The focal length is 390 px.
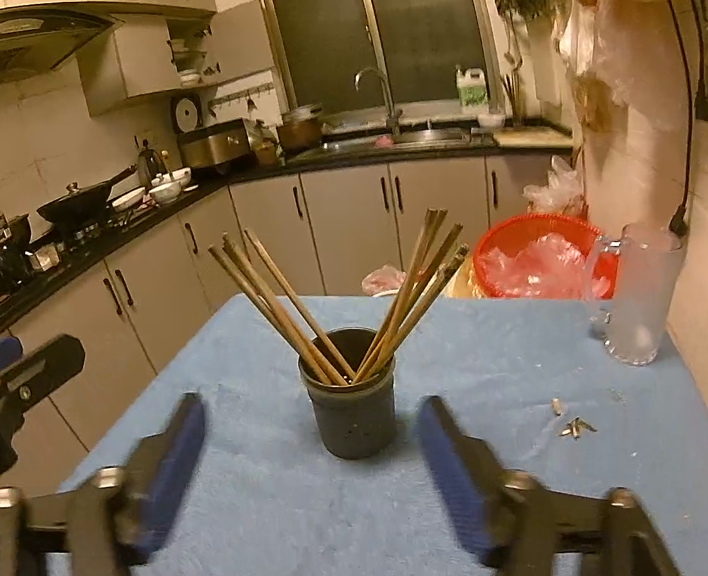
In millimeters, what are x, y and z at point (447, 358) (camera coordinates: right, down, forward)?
(113, 84, 450)

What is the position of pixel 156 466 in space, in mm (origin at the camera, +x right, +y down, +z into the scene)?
(-50, 47, 83)

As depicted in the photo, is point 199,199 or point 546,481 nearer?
point 546,481

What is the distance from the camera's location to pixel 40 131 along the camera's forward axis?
3.736 ft

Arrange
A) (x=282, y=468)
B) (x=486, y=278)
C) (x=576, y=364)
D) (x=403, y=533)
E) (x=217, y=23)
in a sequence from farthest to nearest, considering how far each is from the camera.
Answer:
(x=217, y=23)
(x=486, y=278)
(x=576, y=364)
(x=282, y=468)
(x=403, y=533)

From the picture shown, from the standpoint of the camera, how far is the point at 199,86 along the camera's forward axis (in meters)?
1.807

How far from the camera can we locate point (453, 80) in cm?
174.2

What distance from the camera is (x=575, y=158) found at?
1.127 meters

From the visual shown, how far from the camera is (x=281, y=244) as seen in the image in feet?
5.651

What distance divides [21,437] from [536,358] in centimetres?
115.6

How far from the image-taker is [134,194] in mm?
1483

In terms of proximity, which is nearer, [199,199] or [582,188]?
[582,188]

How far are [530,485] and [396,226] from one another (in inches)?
58.81

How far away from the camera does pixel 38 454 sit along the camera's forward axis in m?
0.723

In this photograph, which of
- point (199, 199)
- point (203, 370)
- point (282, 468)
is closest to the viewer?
point (282, 468)

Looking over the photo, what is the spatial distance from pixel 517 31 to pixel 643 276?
64.21 inches

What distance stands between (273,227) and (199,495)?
4.803 ft

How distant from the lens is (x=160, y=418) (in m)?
0.410

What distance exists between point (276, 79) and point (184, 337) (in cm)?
143.0

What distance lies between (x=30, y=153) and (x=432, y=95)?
1918 millimetres

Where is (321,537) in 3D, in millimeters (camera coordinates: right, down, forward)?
(-21, 204, 270)

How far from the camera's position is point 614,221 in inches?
33.77

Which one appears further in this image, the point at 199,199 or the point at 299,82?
the point at 299,82
